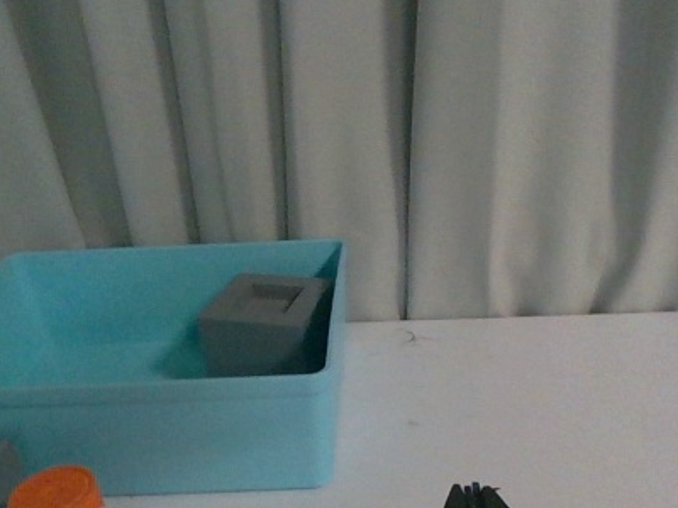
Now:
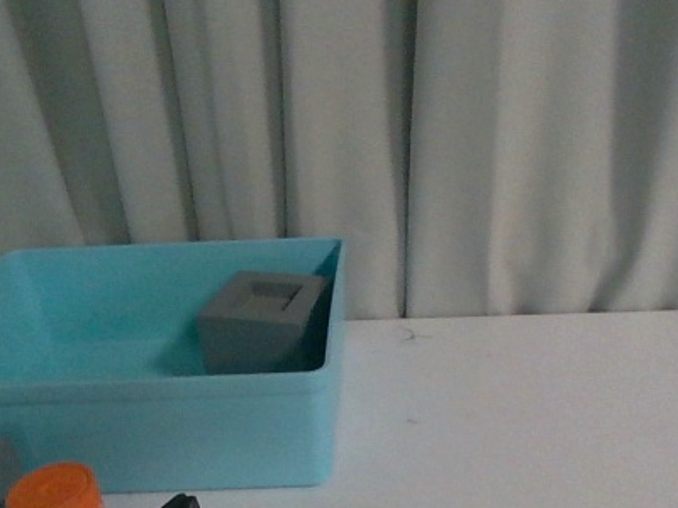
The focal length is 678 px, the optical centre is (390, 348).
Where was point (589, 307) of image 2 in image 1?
[590, 308]
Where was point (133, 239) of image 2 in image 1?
[134, 241]
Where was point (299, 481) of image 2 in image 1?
[300, 484]
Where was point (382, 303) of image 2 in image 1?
[383, 305]
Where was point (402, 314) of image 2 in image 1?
[403, 316]
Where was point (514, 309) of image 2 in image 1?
[515, 310]
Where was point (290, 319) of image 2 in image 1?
[291, 321]
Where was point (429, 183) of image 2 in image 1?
[430, 185]
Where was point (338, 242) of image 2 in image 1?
[338, 245]
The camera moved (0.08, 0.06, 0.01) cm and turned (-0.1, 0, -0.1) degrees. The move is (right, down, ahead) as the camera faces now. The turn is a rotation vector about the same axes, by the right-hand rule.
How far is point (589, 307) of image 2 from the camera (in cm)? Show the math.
Same point in image 1: (590, 308)
Lens distortion: small
Corrected for the turn = (590, 308) rotated by (0.1, 0, 0.1) degrees = (590, 307)
Disparity in x = 590 − 589 = 1 px, too small to triangulate
Estimated depth ≈ 70.5 cm
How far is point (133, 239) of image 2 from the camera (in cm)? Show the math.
Same point in image 1: (134, 241)
Lens distortion: small
Corrected for the turn = (134, 241) rotated by (0.1, 0, 0.1) degrees = (134, 239)
Disparity in x = 134 − 133 = 1 px, too small to triangulate
Estimated depth ≈ 63.6 cm
